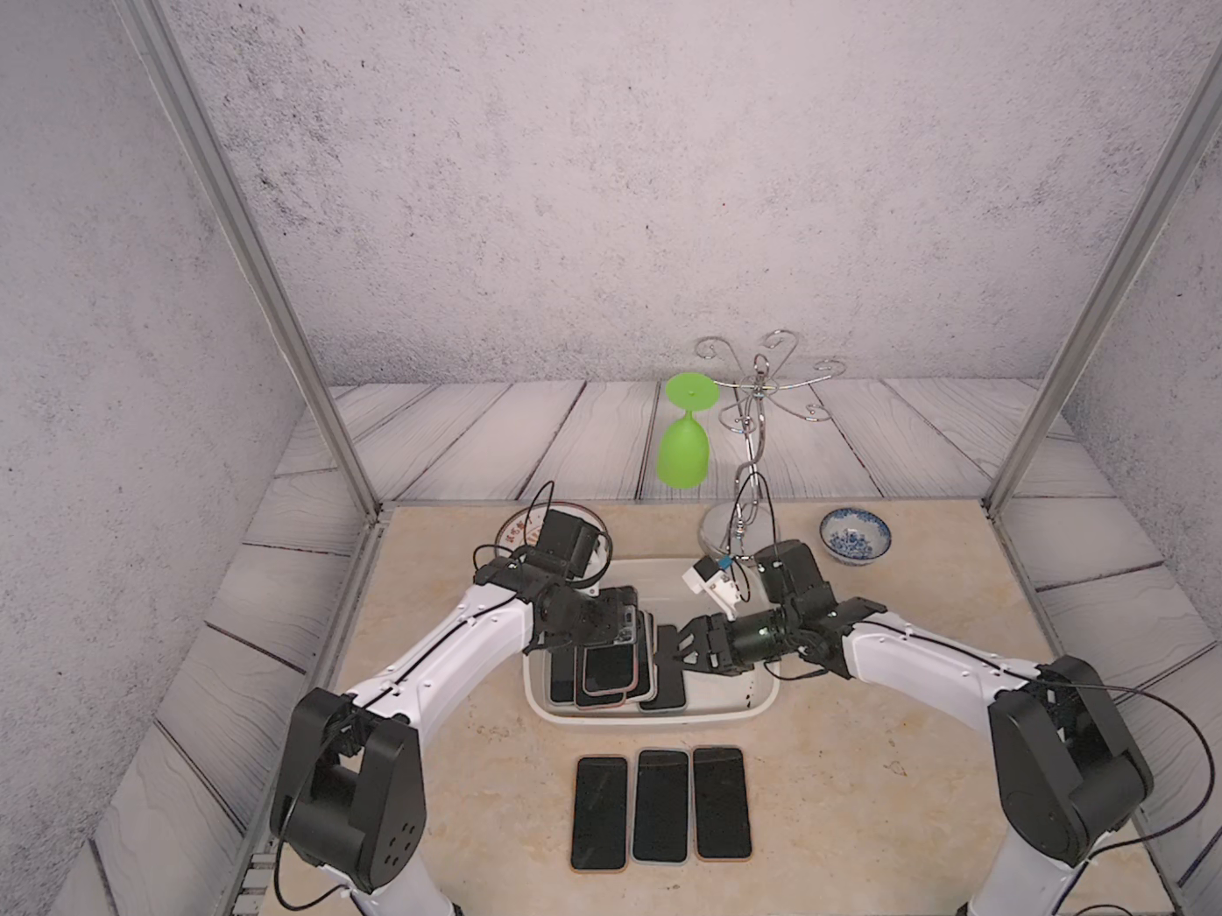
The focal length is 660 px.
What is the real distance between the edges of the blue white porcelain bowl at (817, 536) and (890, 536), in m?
0.122
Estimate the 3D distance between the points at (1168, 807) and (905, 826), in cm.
35.6
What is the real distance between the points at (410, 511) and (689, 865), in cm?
80.6
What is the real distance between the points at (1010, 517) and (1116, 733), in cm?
84.0
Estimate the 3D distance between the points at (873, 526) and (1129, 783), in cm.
68.4
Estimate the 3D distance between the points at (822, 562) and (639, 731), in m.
0.429
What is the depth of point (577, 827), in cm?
85.2
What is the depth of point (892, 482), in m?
1.251
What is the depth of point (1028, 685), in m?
0.510
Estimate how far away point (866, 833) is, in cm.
85.5
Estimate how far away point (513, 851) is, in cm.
84.5
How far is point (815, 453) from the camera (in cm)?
119.2
